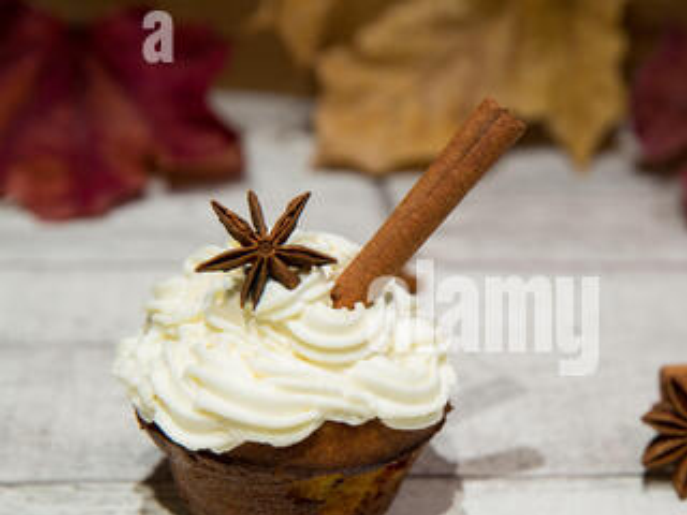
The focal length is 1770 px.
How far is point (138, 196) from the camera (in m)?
0.550
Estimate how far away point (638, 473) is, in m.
0.426
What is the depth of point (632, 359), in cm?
47.9
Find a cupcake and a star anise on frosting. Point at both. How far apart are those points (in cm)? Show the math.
Cupcake: pixel (282, 383), depth: about 36.4 cm
Star anise on frosting: pixel (262, 249), depth: about 37.6 cm
Difference across the image: about 2.9 cm
Depth difference = 37.6 - 36.4 = 1.2 cm
Total distance = sqrt(difference across the image^2 + depth difference^2) = sqrt(2.9^2 + 1.2^2) = 3.1 cm
